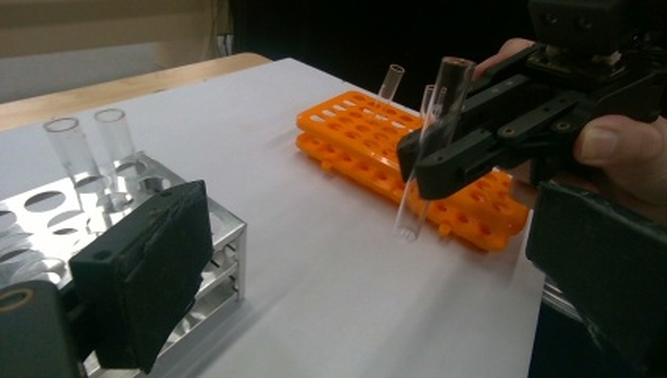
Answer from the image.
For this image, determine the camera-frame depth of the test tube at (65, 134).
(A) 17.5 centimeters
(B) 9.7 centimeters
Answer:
(A) 17.5 centimeters
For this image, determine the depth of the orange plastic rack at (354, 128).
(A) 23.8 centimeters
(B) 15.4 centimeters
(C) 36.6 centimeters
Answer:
(C) 36.6 centimeters
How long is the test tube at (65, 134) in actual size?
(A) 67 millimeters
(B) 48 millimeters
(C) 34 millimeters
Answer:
(C) 34 millimeters
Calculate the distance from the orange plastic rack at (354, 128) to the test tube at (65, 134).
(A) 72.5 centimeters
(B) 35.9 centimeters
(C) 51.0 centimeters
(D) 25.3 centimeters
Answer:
(D) 25.3 centimeters
